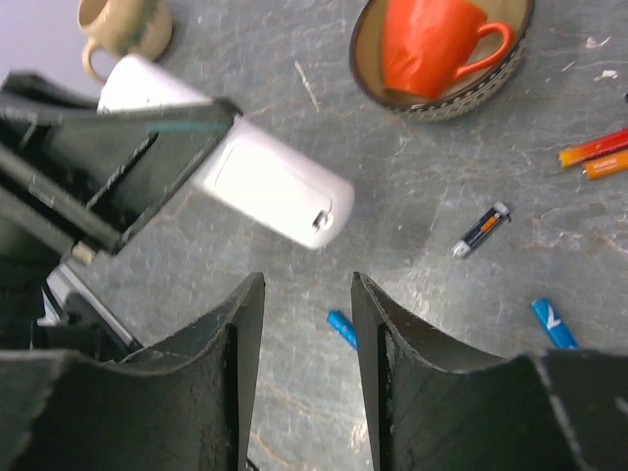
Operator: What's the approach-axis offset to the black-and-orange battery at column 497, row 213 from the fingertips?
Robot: 3.1 inches
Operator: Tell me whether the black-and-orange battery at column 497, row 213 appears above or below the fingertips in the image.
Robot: above
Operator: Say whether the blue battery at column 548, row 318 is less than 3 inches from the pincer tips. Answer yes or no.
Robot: no
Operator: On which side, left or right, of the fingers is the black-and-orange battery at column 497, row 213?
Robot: right
